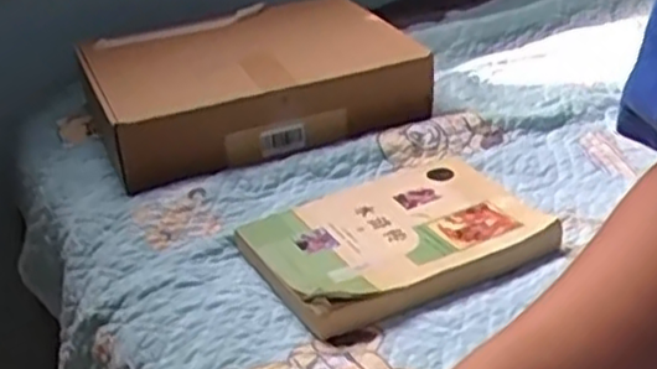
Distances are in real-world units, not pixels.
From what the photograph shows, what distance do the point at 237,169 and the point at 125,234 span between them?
0.473 ft

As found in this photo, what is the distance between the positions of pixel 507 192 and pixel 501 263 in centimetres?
14.7

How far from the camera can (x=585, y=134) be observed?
914 mm

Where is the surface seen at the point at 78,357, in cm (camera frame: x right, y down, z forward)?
(-21.8, 15.1, 71.5)

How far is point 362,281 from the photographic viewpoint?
0.652 meters

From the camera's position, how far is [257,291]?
69.3cm

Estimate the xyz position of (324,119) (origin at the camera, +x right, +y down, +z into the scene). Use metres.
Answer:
(-0.005, -0.071, 0.896)

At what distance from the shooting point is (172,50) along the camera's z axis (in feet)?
3.211

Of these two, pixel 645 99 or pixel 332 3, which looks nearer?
pixel 645 99

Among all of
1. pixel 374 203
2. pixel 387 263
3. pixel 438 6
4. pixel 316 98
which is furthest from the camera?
pixel 438 6

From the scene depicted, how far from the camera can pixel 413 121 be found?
0.900m

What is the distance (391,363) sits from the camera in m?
0.603

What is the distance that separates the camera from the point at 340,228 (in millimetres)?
736

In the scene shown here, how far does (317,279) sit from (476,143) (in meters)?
0.305

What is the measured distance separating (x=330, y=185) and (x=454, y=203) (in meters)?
0.137

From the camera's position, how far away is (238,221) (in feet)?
2.577

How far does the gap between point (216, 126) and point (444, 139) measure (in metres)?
0.245

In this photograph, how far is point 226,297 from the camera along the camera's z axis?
0.681 metres

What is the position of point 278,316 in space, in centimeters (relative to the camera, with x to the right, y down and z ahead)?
(-4.0, 10.6, 66.4)

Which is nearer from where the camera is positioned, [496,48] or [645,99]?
[645,99]

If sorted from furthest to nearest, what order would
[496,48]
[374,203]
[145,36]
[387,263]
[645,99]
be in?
[496,48] → [145,36] → [374,203] → [387,263] → [645,99]

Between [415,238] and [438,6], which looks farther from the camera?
[438,6]

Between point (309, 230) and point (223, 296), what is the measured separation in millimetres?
100
